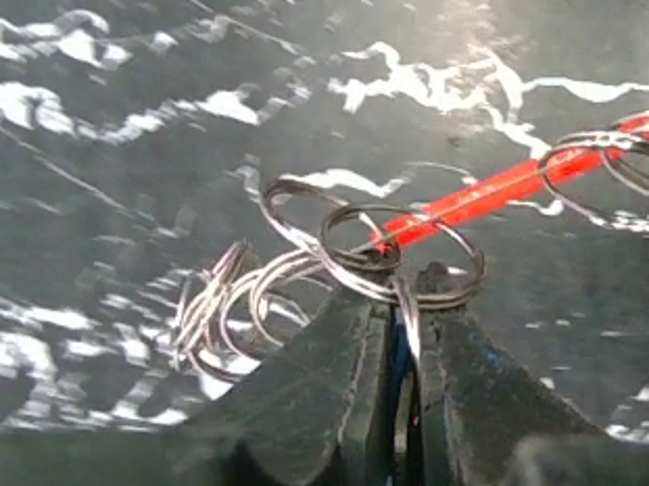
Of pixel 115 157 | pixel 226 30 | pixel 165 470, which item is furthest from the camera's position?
pixel 115 157

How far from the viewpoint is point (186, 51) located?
0.43m

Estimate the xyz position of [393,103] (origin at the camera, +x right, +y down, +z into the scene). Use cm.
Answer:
(2.9, -5.8, 36.8)

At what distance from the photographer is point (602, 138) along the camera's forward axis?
0.31m

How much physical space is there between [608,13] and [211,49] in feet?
0.63

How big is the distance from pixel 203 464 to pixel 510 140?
0.32 m

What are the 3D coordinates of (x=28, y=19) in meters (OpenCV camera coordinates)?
(-0.160, -0.122, 0.500)

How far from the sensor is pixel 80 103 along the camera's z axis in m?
0.48

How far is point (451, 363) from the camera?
9.7cm

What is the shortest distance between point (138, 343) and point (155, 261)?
4.4 centimetres

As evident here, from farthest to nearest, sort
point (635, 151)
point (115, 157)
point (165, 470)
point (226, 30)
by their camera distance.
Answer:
point (115, 157) → point (226, 30) → point (635, 151) → point (165, 470)

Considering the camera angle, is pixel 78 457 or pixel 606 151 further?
pixel 606 151

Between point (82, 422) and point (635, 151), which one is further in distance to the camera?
point (82, 422)

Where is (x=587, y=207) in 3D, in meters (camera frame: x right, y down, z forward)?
(0.097, -0.013, 0.324)

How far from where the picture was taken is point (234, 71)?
41.7 cm

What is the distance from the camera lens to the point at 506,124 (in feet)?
1.11

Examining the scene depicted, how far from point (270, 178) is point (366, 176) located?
52 mm

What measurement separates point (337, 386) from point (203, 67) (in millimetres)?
354

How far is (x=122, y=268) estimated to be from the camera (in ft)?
1.55

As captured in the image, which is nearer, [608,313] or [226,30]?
[608,313]

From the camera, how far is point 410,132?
365 mm

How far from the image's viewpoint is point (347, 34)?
378mm

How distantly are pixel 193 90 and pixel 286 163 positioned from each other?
0.07 meters
